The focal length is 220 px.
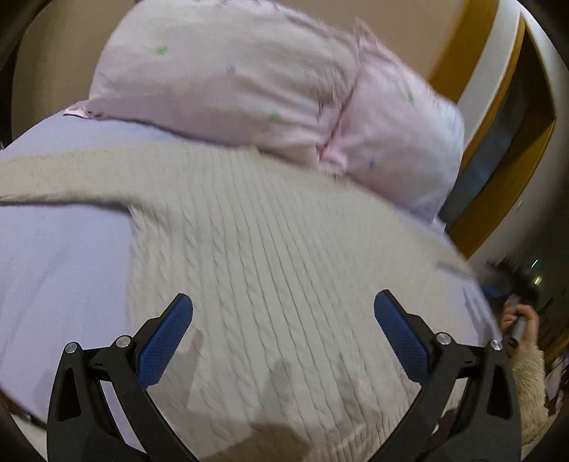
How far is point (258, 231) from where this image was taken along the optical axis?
0.22 m

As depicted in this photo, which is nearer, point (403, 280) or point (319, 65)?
point (403, 280)

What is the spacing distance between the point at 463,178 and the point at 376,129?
1.43m

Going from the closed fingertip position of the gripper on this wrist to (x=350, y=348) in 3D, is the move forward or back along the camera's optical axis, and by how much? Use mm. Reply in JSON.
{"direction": "forward", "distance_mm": 27}

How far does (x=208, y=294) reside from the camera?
0.14 metres

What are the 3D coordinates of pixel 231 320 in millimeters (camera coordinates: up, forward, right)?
(-60, 138, -36)

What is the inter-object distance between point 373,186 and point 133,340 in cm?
53.2

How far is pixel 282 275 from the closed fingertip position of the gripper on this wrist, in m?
0.06

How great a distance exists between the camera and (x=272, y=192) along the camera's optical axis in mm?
285

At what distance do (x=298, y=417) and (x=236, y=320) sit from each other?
80 mm

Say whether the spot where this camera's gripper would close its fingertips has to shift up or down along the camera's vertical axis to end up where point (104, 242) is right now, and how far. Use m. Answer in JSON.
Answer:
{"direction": "up", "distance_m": 0.027}

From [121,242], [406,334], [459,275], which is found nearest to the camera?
[406,334]

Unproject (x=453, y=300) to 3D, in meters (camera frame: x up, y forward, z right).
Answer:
(-0.123, 0.296, 0.308)

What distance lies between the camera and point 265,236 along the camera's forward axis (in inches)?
8.54

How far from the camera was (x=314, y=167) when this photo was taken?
1.396ft

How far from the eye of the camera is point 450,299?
292mm

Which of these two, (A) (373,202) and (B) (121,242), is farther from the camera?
(A) (373,202)

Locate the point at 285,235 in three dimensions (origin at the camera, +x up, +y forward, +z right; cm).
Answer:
(-0.3, 23.0, 0.2)

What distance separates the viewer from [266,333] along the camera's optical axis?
5.59 inches

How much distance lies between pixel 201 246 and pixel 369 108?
461 mm

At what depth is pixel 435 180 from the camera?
0.48 meters

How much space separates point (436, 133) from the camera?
421 mm

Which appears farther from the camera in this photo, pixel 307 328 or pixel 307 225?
pixel 307 225

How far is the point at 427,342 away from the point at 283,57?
43.5 centimetres

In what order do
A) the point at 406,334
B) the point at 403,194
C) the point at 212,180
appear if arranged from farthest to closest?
the point at 403,194 → the point at 212,180 → the point at 406,334

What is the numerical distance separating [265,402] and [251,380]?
1.7 cm

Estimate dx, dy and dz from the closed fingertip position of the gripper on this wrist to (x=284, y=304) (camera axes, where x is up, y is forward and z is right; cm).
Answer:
(-2.2, 3.6, 0.1)
